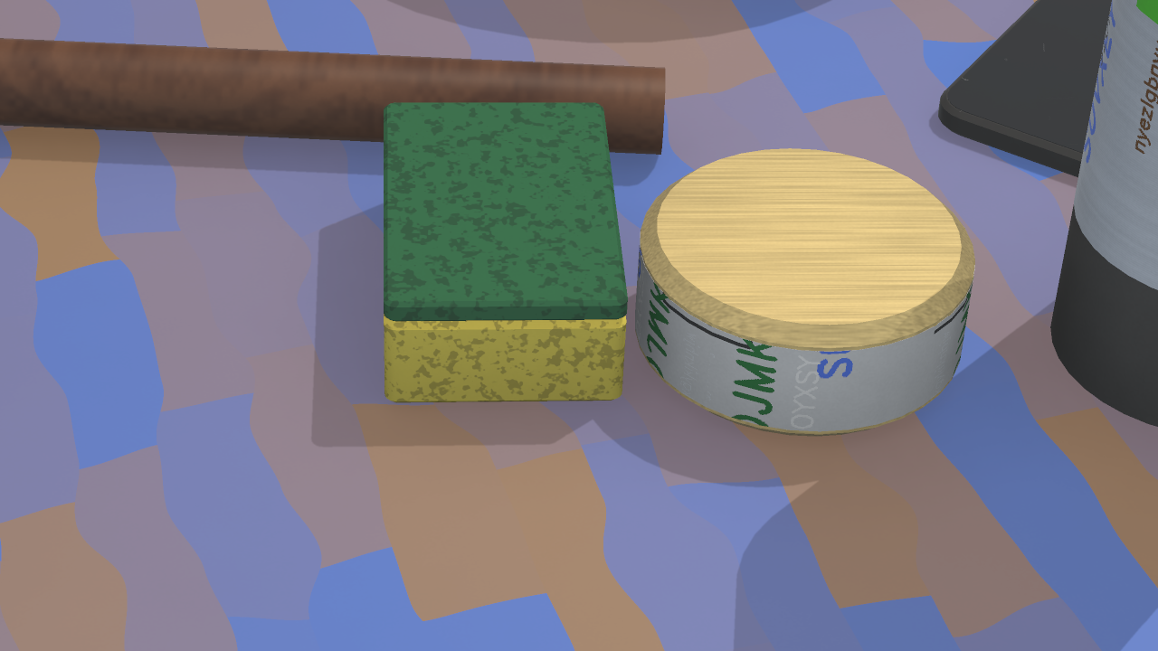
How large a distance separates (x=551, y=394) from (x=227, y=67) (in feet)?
0.494

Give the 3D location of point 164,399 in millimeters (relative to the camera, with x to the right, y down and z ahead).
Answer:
(-104, 18, 628)

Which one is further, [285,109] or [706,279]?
[285,109]

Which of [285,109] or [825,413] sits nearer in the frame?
[825,413]

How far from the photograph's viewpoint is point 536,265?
624 millimetres

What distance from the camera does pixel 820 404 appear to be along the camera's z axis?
614mm

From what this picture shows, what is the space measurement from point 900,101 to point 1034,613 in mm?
219

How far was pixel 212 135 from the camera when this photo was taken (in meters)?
0.724

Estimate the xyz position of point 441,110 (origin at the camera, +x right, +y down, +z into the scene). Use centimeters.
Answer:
(-3.7, -5.8, 67.9)

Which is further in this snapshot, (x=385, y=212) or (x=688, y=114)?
(x=688, y=114)

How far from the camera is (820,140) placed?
0.733 meters

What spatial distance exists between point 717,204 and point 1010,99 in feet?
0.451

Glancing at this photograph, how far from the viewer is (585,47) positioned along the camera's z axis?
2.527 feet

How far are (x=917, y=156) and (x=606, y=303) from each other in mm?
153

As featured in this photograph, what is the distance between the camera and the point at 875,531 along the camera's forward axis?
599 millimetres

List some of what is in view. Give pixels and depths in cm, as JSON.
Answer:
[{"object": "can", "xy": [802, 291], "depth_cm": 61.5}]

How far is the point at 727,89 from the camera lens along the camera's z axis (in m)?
0.754

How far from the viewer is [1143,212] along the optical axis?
0.605 metres
